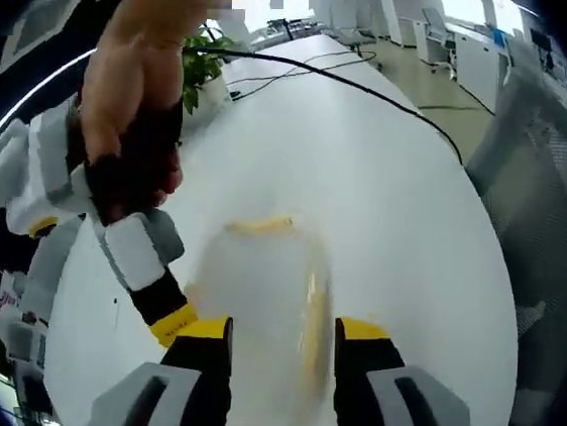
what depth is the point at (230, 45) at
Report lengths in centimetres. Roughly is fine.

It's roughly 49 centimeters from the lens.

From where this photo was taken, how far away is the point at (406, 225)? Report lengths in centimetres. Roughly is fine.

Roughly 21 centimeters.

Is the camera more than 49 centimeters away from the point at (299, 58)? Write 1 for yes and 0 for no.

1

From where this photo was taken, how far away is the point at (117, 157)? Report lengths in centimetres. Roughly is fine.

Maybe 8 centimeters.

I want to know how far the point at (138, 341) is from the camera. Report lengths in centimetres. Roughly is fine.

I'd say 21 centimeters.

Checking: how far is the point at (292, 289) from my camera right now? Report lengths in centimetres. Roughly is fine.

It's roughly 21 centimeters from the lens.

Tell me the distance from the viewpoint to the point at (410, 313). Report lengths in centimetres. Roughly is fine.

15 centimeters from the camera.

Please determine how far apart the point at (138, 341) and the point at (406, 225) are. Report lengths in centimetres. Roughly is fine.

39 centimeters

